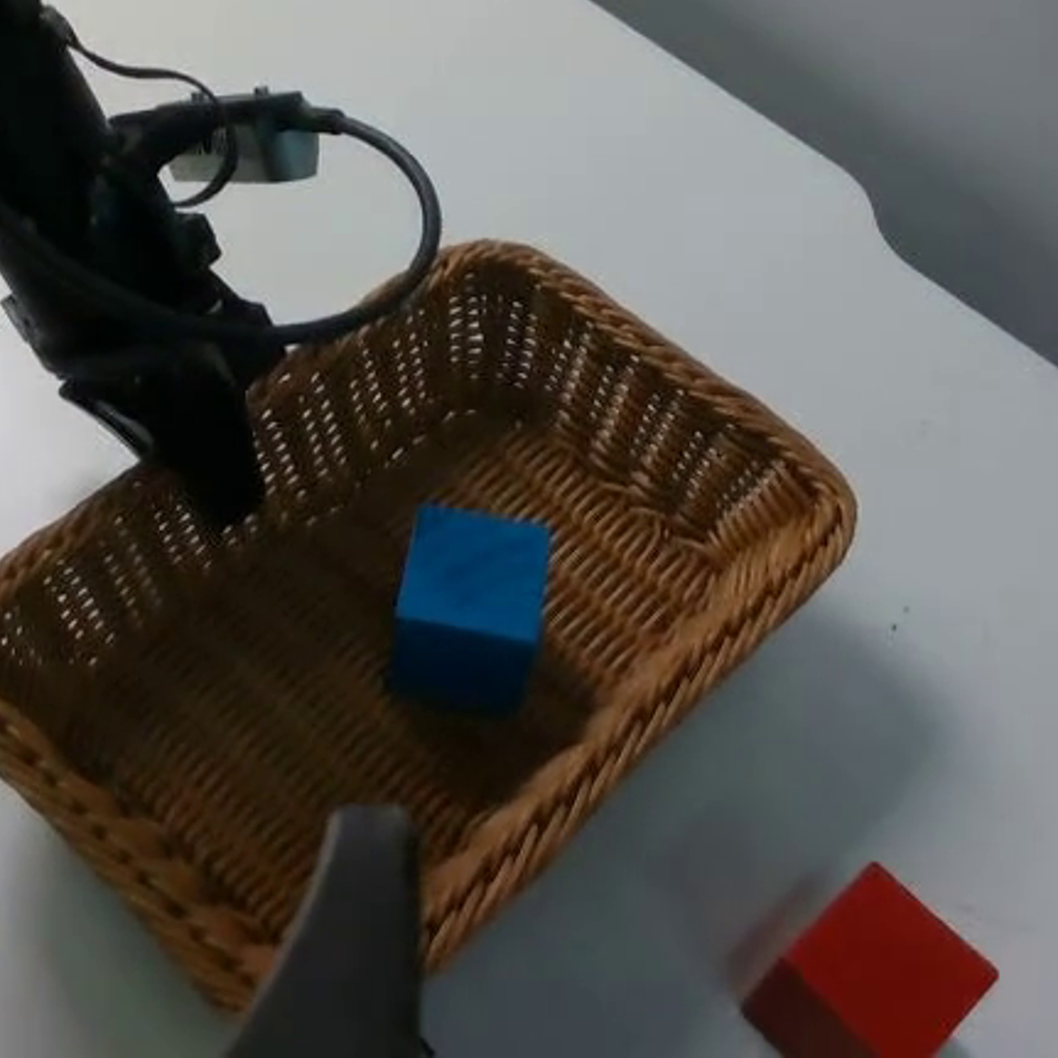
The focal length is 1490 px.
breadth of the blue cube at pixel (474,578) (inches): 1.9
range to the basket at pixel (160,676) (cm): 55.4
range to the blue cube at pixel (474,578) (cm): 51.6
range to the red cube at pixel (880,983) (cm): 45.5
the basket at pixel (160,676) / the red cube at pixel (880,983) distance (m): 0.262
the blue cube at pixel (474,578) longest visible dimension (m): 0.073
